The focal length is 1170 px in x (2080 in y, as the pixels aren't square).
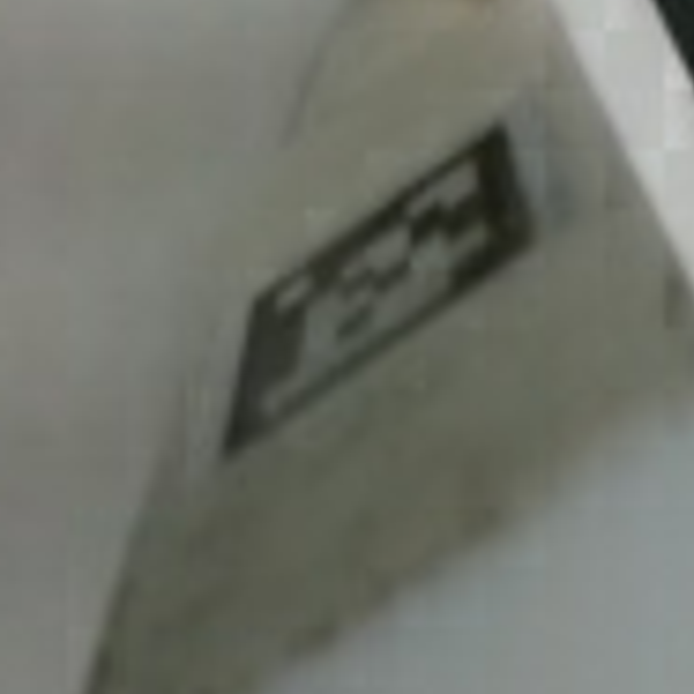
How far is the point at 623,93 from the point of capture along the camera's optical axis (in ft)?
0.36

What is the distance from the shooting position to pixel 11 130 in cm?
13.5

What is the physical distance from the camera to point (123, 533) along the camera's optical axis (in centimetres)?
14.2

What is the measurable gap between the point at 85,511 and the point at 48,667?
0.51 inches

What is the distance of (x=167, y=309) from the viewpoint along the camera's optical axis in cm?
13.7

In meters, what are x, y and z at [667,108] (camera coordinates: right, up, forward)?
(0.030, 0.013, 0.111)

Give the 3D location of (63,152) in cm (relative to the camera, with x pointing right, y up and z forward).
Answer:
(-3.3, 1.3, 13.5)

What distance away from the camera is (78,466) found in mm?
141

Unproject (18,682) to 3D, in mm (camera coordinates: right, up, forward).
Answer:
(-41, -24, 145)

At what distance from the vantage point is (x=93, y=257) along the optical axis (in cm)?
13.7

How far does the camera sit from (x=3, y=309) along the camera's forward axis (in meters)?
0.14

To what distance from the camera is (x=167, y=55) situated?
0.13 metres

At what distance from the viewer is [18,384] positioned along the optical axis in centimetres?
13.9
